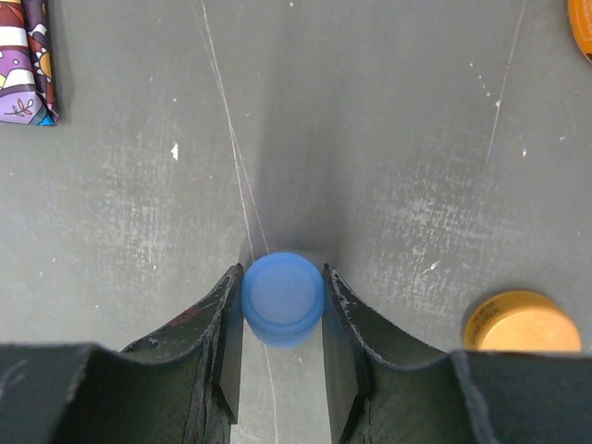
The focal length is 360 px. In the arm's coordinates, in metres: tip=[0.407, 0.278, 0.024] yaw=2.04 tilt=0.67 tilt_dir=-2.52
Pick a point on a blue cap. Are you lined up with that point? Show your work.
Blue cap: at (282, 298)
Spot straight below the gripper: (288, 270)
Error right in the picture ≈ 0.001 m
Error up in the picture ≈ 0.000 m
Picture right, in the arm's axes = (cos(yaw), sin(yaw)) = (cos(2.04), sin(2.04)) = (-0.452, 0.892)
Picture up, in the arm's axes = (-sin(yaw), cos(yaw)) = (-0.892, -0.452)
Move = error right × picture right + error up × picture up = 0.001 × (-0.452, 0.892) + 0.000 × (-0.892, -0.452) = (0.000, 0.001) m
Goal = tip + move = (0.407, 0.278) + (0.000, 0.001) = (0.407, 0.279) m
Length of the move = √(0.000² + 0.001²) = 0.001 m
Lined up (within 0.02 m)? 0.001 < 0.02, so yes
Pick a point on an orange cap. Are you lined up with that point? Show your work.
Orange cap: at (516, 321)
Spot straight below the gripper: (288, 270)
Error right in the picture ≈ 0.089 m
Error up in the picture ≈ -0.014 m
Picture right, in the arm's axes = (cos(yaw), sin(yaw)) = (cos(2.04), sin(2.04)) = (-0.452, 0.892)
Picture up, in the arm's axes = (-sin(yaw), cos(yaw)) = (-0.892, -0.452)
Move = error right × picture right + error up × picture up = 0.089 × (-0.452, 0.892) + (-0.014) × (-0.892, -0.452) = (-0.028, 0.086) m
Goal = tip + move = (0.407, 0.278) + (-0.028, 0.086) = (0.379, 0.364) m
Length of the move = √((-0.028)² + 0.086²) = 0.090 m
Lined up (within 0.02 m)? 0.090 ≥ 0.02, so no
